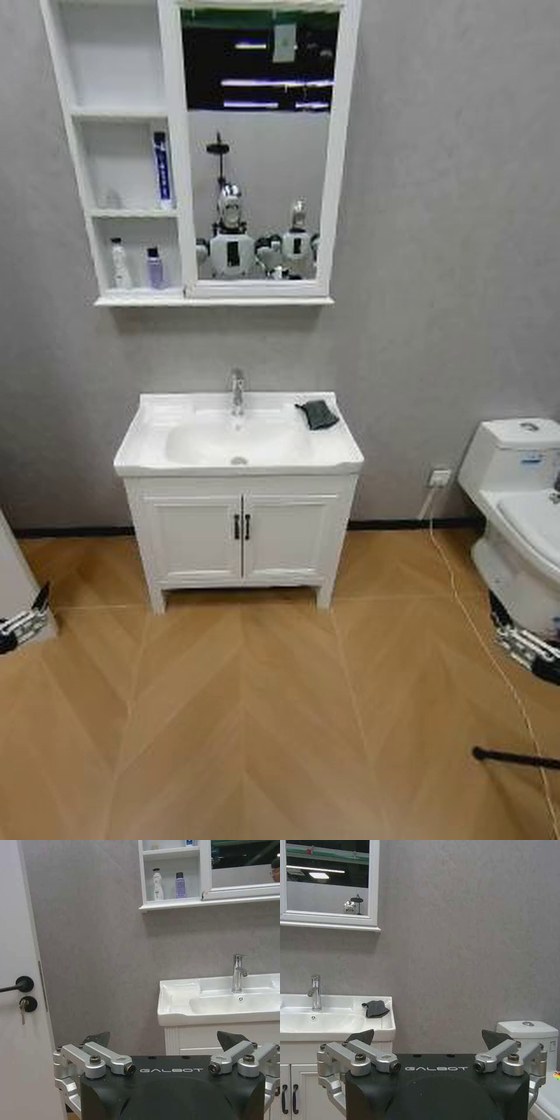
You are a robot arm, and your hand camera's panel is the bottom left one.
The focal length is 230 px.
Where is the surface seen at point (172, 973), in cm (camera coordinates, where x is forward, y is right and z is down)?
(124.4, 17.7, -3.6)

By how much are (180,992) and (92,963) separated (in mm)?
502

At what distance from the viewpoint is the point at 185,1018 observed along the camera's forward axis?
809 millimetres

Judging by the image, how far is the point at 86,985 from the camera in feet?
4.266

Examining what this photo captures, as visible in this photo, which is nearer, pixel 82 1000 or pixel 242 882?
pixel 242 882

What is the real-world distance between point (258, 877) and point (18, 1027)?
117.1cm

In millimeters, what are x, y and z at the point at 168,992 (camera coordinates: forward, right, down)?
(1199, 149, 67)

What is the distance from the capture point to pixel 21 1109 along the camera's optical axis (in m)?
0.810

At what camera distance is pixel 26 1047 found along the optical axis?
767 millimetres

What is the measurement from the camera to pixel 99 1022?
1335mm

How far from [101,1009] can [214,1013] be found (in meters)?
0.714

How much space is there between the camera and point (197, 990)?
3.885 ft

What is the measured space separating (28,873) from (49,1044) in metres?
0.884

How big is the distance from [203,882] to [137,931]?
1.324 feet

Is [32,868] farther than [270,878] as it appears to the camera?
Yes

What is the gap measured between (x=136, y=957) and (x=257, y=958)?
0.644 metres

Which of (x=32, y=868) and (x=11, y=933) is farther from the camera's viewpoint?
(x=32, y=868)

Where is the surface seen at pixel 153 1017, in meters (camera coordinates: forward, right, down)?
(1.282, 0.078, 0.208)

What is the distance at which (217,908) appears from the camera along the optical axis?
114.6cm

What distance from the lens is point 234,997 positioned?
3.637ft

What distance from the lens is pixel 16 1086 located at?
31.19 inches

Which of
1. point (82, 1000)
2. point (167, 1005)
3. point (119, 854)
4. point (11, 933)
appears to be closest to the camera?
point (11, 933)

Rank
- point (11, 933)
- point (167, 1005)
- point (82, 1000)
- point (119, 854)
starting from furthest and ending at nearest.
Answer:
1. point (82, 1000)
2. point (119, 854)
3. point (167, 1005)
4. point (11, 933)
